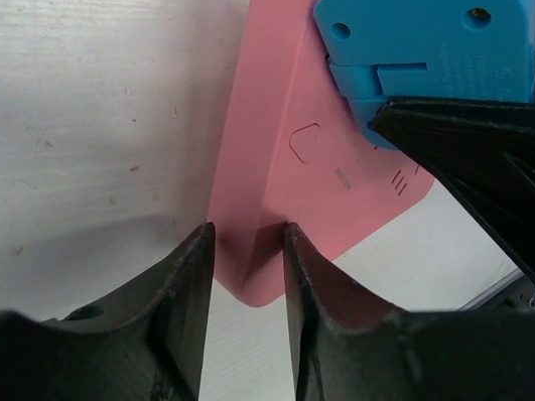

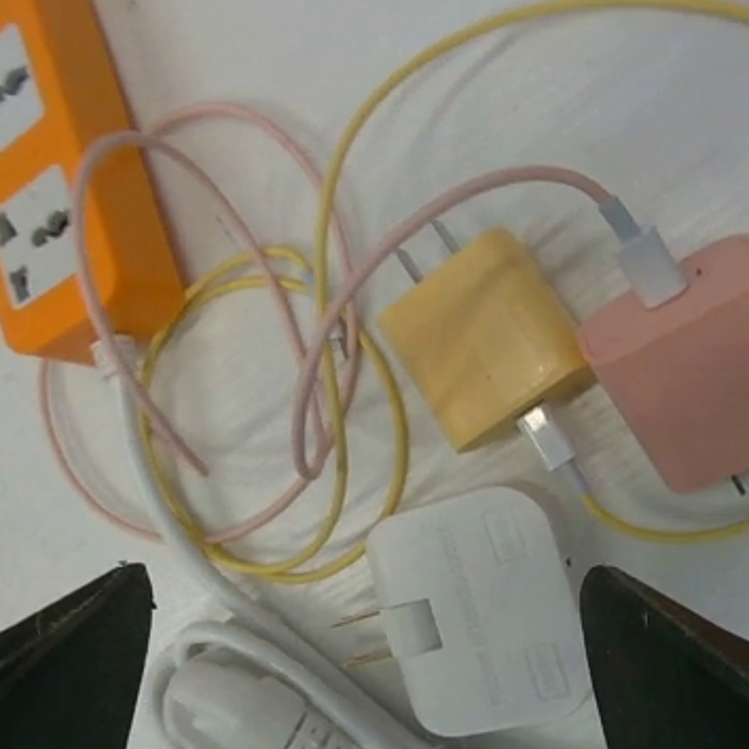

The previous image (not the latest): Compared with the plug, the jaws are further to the left in the image.
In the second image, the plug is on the right.
